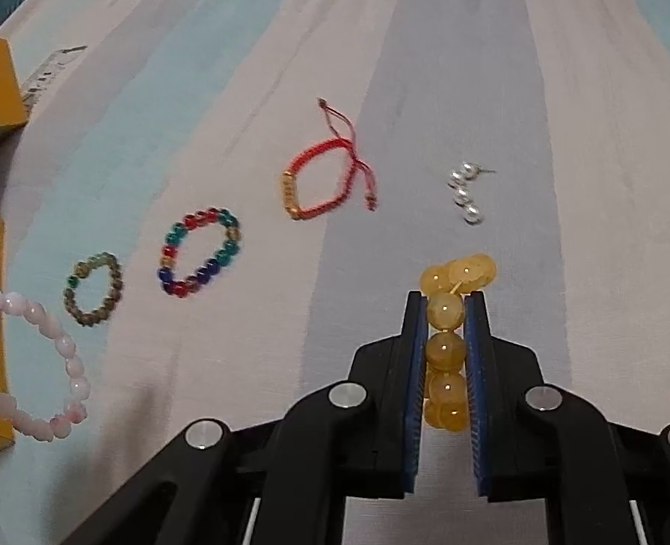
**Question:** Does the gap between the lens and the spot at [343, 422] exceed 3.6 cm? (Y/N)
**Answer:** Y.

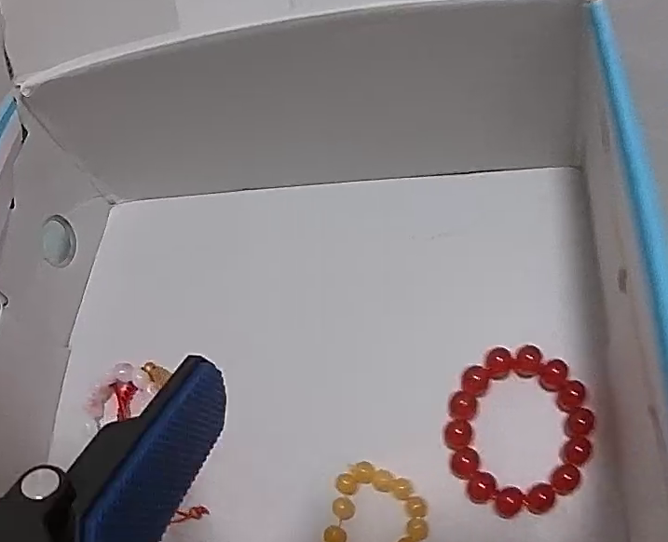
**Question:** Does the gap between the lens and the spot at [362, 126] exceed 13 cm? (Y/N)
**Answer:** Y.

